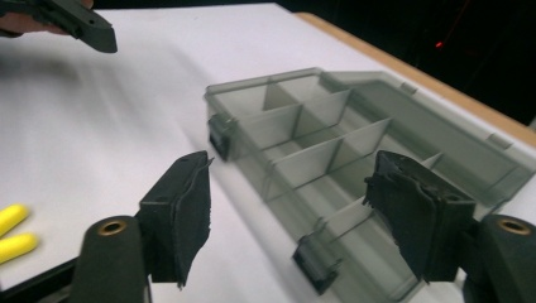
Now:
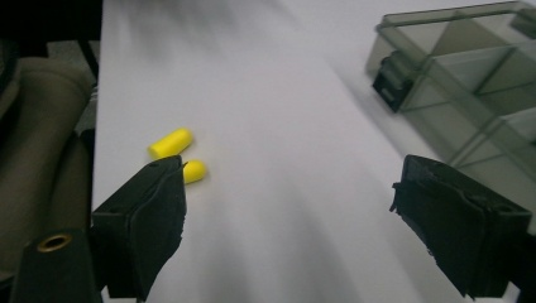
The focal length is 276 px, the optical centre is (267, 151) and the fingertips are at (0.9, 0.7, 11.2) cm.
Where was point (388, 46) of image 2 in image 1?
[212, 110]
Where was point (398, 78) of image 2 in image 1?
[218, 135]
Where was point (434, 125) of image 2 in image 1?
[256, 168]
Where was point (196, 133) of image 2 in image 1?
[34, 205]
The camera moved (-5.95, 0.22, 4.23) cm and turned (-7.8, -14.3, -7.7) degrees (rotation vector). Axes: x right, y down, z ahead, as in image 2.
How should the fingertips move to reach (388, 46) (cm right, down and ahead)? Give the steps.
Match in image 1: (212, 110)
Lens distortion: small
Without the rotation = (212, 110) rotated by (7.8, 14.3, 7.7) degrees = (290, 69)
Parallax in x = 290 − 388 = -98 px
Pixels from centre = 290 − 267 = 23 px
Depth = (focal length × move right − pixels from centre × move ahead) / parallax = (276 × (-5.95) − 23 × 4.23) / (-98) = (-1642.2 − 97.29) / (-98) = -1739.49 / (-98) = 17.7 cm
Right of the camera ≈ 7.9 cm
Down from the camera ≈ -6.9 cm
From the fingertips = (right, down, depth) − fingertips = (7.9, -6.9, 17.7) − (0.9, 0.7, 11.2) = (7.0, -7.6, 6.5) cm
Would the fingertips close on that exact spot? no
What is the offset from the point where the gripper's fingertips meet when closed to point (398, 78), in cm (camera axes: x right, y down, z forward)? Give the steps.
Match in image 1: (218, 135)
Lens distortion: small
Without the rotation = (218, 135) rotated by (7.8, 14.3, 7.7) degrees = (292, 95)
Parallax in x = 292 − 398 = -106 px
Pixels from centre = 292 − 267 = 25 px
Depth = (focal length × move right − pixels from centre × move ahead) / parallax = (276 × (-5.95) − 25 × 4.23) / (-106) = (-1642.2 − 105.75) / (-106) = -1747.95 / (-106) = 16.5 cm
Right of the camera = (x − centre x) × depth / focal length = (398 − 267) × 16.5 / 276 = 7.8 cm
Down from the camera = (y − centre y) × depth / focal length = (78 − 151) × 16.5 / 276 = -4.4 cm
From the fingertips = (right, down, depth) − fingertips = (7.8, -4.4, 16.5) − (0.9, 0.7, 11.2) = (6.9, -5.1, 5.3) cm
Would the fingertips close on that exact spot? no
